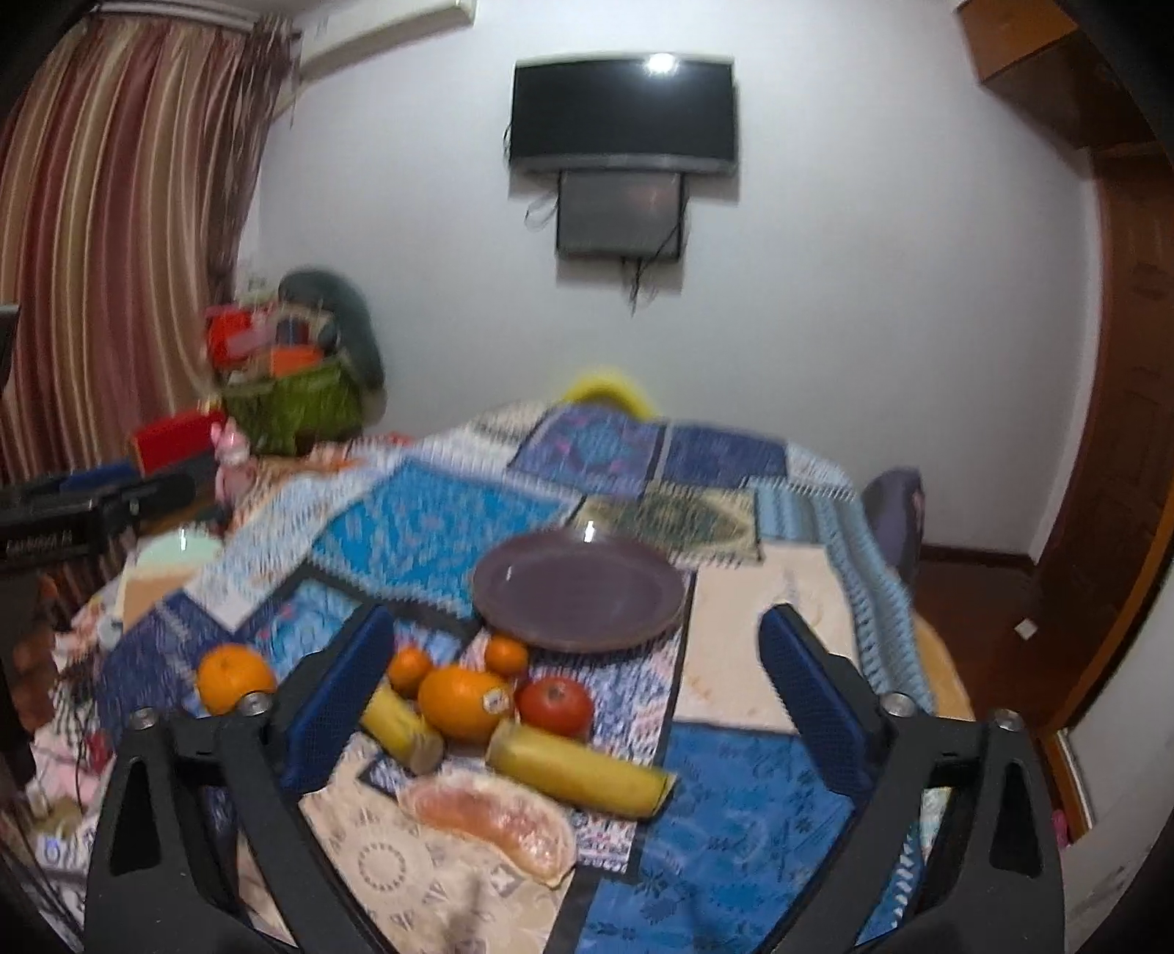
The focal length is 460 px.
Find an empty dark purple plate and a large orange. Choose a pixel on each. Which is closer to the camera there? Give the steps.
Empty dark purple plate: pixel (580, 593), depth ≈ 41.6 cm
Large orange: pixel (464, 701), depth ≈ 24.8 cm
Compare the depths: 24.8 < 41.6
Closer: large orange
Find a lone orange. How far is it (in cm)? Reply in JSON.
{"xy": [233, 677], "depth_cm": 23.3}
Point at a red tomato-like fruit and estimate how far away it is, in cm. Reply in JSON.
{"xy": [555, 705], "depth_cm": 26.6}
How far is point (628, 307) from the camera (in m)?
1.390
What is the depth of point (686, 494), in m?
0.633
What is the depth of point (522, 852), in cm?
18.5
